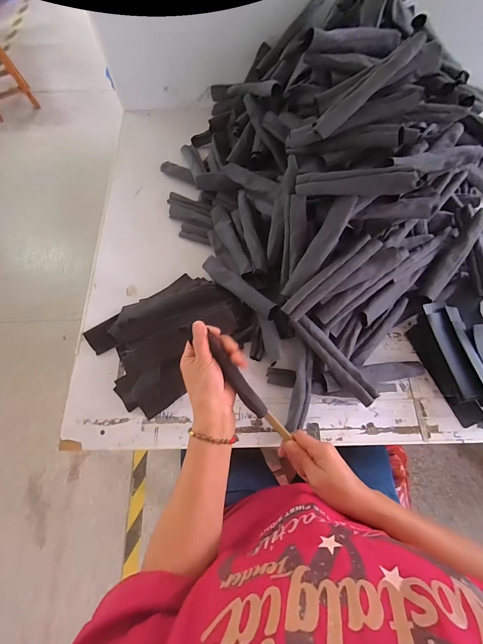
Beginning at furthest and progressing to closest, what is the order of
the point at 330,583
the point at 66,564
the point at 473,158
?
the point at 66,564
the point at 473,158
the point at 330,583

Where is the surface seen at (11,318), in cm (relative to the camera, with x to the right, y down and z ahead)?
(-111.6, -1.9, 140.6)

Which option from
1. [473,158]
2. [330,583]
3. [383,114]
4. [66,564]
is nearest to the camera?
[330,583]

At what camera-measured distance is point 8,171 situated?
6.012 feet

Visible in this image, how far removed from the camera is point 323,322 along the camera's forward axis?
19.90 inches

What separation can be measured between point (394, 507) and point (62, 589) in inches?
51.03

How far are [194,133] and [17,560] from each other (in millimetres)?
1570

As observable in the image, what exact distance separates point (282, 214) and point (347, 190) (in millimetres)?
110

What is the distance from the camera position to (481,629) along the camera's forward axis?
0.684ft

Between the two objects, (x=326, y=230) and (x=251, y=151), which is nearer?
(x=326, y=230)

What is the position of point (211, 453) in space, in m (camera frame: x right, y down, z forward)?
(-0.038, 0.165, 0.366)

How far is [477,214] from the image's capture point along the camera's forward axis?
52.7cm

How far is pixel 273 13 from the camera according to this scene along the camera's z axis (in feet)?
2.476

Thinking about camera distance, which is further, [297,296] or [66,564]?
[66,564]

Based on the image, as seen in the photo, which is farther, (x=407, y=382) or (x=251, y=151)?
(x=251, y=151)

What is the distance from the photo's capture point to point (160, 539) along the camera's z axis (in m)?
0.330

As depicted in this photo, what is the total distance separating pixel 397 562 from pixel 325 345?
11.53 inches

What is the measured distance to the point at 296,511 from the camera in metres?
0.337

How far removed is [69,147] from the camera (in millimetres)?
1915

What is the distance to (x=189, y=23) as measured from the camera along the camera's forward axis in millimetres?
761

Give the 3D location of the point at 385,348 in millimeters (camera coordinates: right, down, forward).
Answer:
(278, 51, 561)

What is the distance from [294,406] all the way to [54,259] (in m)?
1.642

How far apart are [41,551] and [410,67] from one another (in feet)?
5.646
